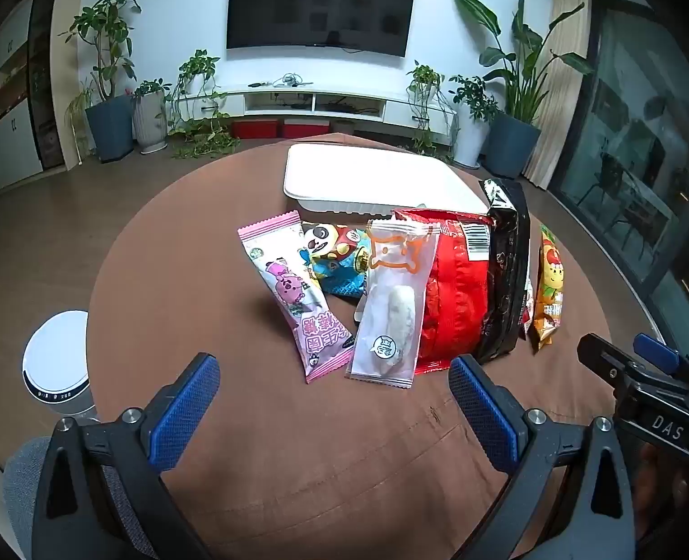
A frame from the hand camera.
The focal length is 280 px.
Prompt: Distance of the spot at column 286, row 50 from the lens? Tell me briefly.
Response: Along the camera's viewing axis, the spot at column 286, row 50 is 1692 millimetres out.

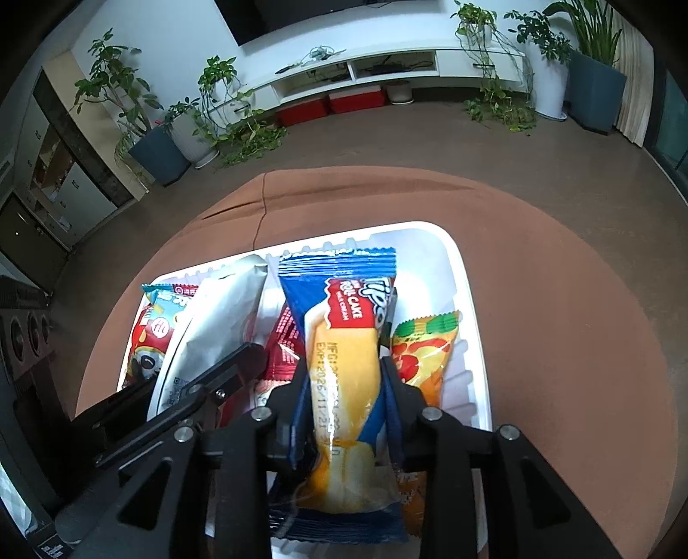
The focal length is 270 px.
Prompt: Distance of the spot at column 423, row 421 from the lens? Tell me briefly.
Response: Along the camera's viewing axis, the spot at column 423, row 421 is 74 millimetres out.

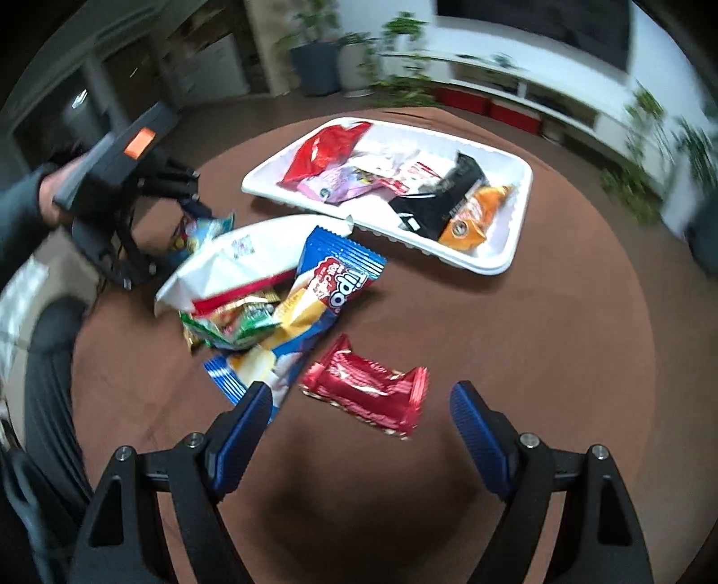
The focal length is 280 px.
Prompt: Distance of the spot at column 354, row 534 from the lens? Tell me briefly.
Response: Along the camera's viewing axis, the spot at column 354, row 534 is 118 millimetres out.

